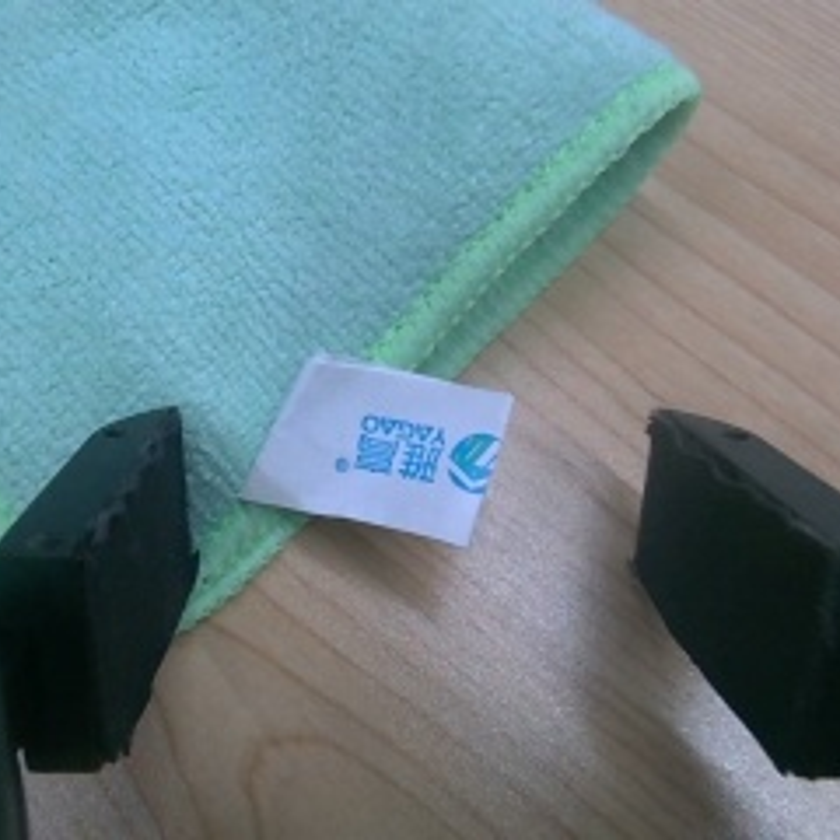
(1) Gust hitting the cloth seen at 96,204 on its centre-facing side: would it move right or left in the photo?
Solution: left
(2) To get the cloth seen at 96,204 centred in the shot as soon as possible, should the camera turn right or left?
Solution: left
